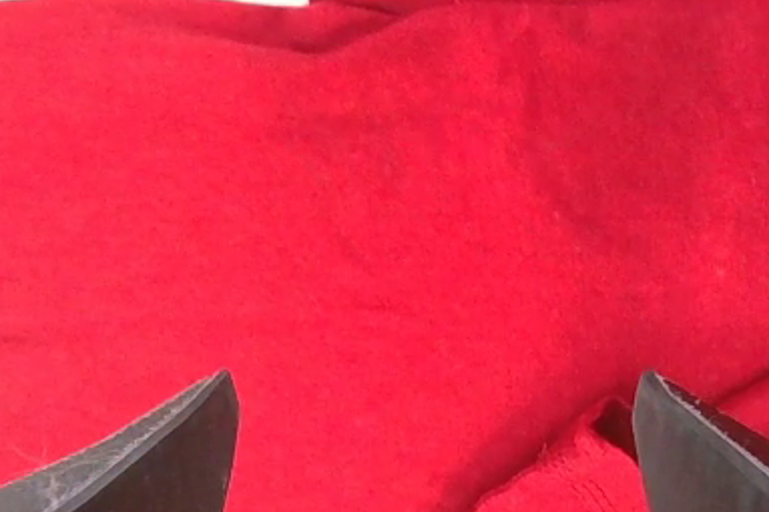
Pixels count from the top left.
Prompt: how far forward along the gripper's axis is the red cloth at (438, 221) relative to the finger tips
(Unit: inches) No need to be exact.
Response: Looks like 4 in.

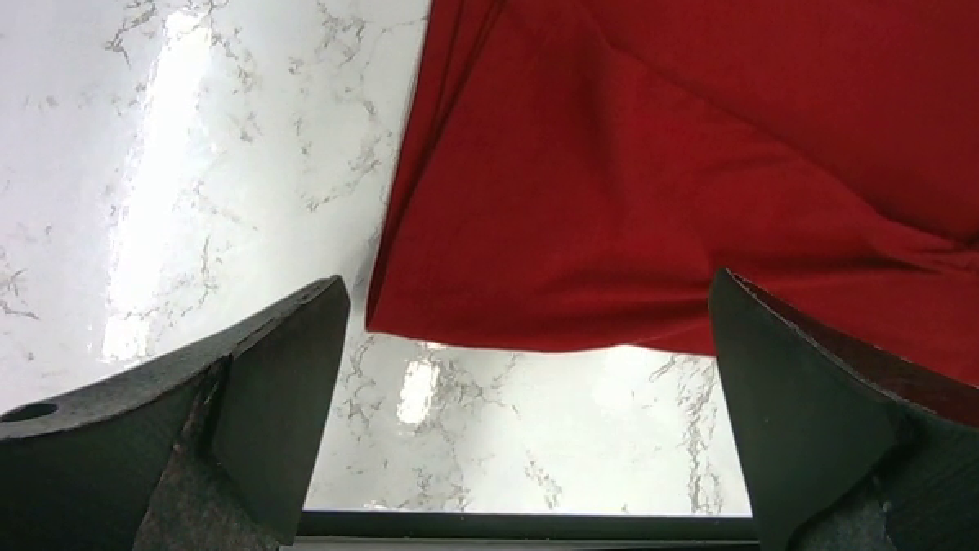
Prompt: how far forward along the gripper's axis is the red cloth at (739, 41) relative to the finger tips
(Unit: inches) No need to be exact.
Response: Looks like 8 in.

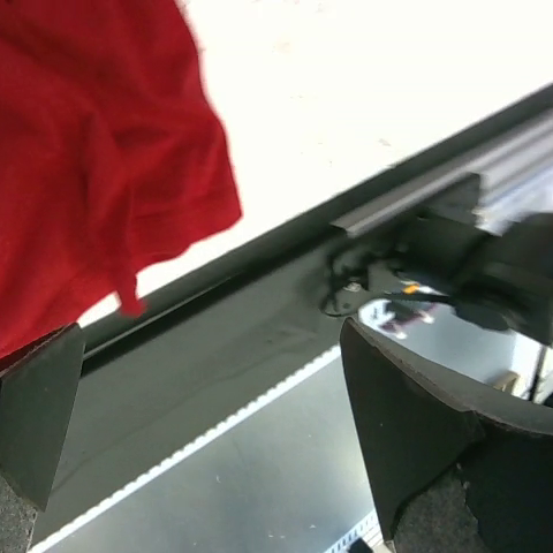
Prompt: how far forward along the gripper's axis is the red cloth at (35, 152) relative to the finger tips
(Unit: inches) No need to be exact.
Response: Looks like 4 in.

